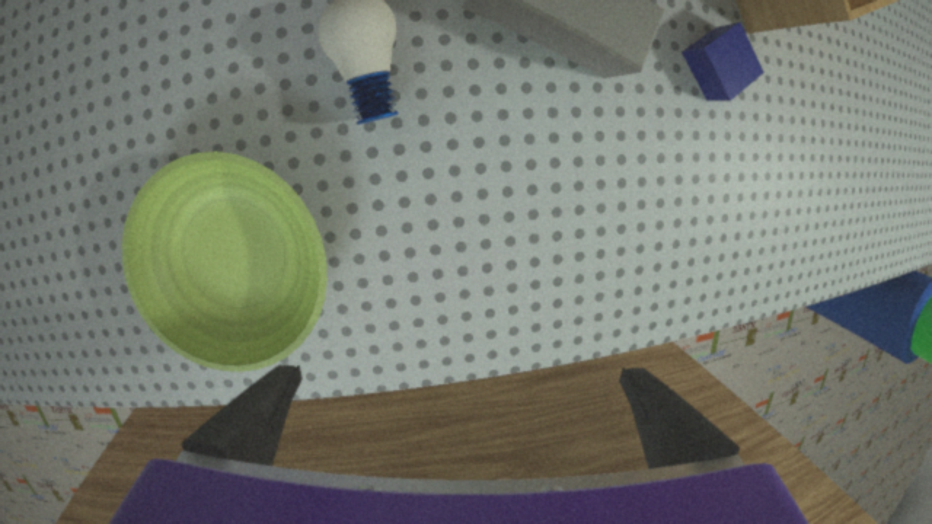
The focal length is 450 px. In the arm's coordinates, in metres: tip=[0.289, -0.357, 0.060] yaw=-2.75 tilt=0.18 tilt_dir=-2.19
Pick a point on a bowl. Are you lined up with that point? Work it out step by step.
Bowl: at (224, 262)
Spot straight below the gripper: (436, 292)
Gap right in the image ~ -0.093 m
Gap up in the image ~ 0.018 m
Image right, in the arm's axes = (cos(yaw), sin(yaw)) = (cos(-2.75), sin(-2.75)) = (-0.924, -0.382)
Image up, in the arm's axes = (-sin(yaw), cos(yaw)) = (0.382, -0.924)
Move = gap right * image right + gap up * image up = -0.093 * (-0.924, -0.382) + 0.018 * (0.382, -0.924) = (0.093, 0.019) m
Goal = tip + move = (0.289, -0.357) + (0.093, 0.019) = (0.382, -0.338) m
Length of the move = sqrt(0.093**2 + 0.019**2) = 0.095 m
Lined up (within 0.02 m)? 0.095 >= 0.02, so no
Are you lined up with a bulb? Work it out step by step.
Bulb: at (361, 53)
Spot straight below the gripper: (436, 292)
Gap right in the image ~ -0.030 m
Gap up in the image ~ 0.098 m
Image right, in the arm's axes = (cos(yaw), sin(yaw)) = (cos(-2.75), sin(-2.75)) = (-0.924, -0.382)
Image up, in the arm's axes = (-sin(yaw), cos(yaw)) = (0.382, -0.924)
Move = gap right * image right + gap up * image up = -0.030 * (-0.924, -0.382) + 0.098 * (0.382, -0.924) = (0.065, -0.079) m
Goal = tip + move = (0.289, -0.357) + (0.065, -0.079) = (0.354, -0.436) m
Length of the move = sqrt(0.065**2 + (-0.079)**2) = 0.102 m
Lined up (within 0.02 m)? 0.102 >= 0.02, so no
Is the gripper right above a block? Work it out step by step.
Block: at (581, 29)
Spot straight below the gripper: (436, 292)
Gap right in the image ~ 0.047 m
Gap up in the image ~ 0.108 m
Image right, in the arm's axes = (cos(yaw), sin(yaw)) = (cos(-2.75), sin(-2.75)) = (-0.924, -0.382)
Image up, in the arm's axes = (-sin(yaw), cos(yaw)) = (0.382, -0.924)
Move = gap right * image right + gap up * image up = 0.047 * (-0.924, -0.382) + 0.108 * (0.382, -0.924) = (-0.002, -0.118) m
Goal = tip + move = (0.289, -0.357) + (-0.002, -0.118) = (0.287, -0.475) m
Length of the move = sqrt((-0.002)**2 + (-0.118)**2) = 0.118 m
Lined up (within 0.02 m)? 0.118 >= 0.02, so no
